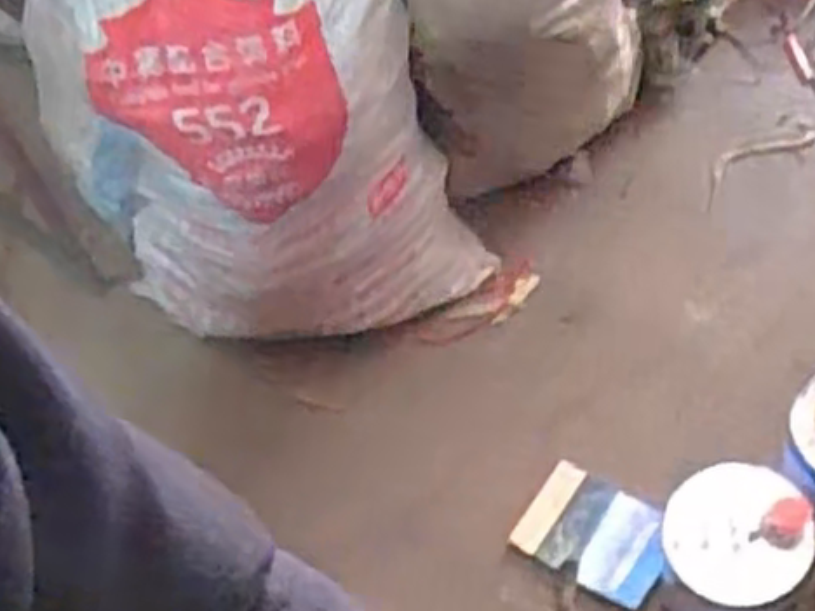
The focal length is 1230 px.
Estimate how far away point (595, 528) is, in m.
1.542
